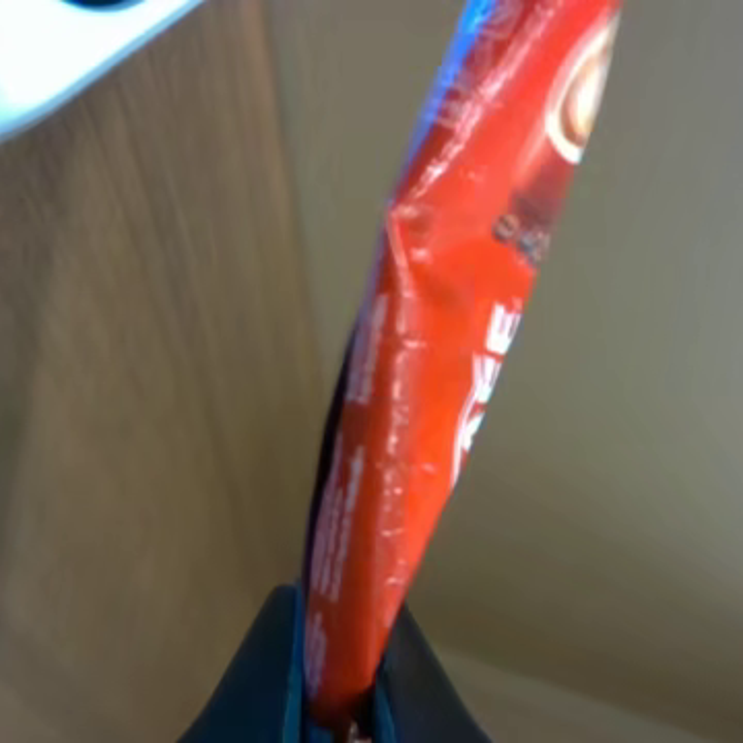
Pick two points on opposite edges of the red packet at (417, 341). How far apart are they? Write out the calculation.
Real size ≈ 1.6 cm
Opposite edges: (359, 320), (498, 372)
Size in the image = √((498 - 359)² + (372 - 320)²) = 148 px
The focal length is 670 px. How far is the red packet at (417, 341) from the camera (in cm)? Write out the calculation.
Depth = focal length · real size / size in the image = 670 · 1.6 / 148 = 7.2 cm
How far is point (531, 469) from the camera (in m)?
0.41
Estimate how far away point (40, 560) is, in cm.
21.6
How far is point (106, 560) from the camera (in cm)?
25.5
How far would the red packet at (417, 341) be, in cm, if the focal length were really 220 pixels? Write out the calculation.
Depth = focal length · real size / size in the image = 220 · 1.6 / 148 = 2.4 cm
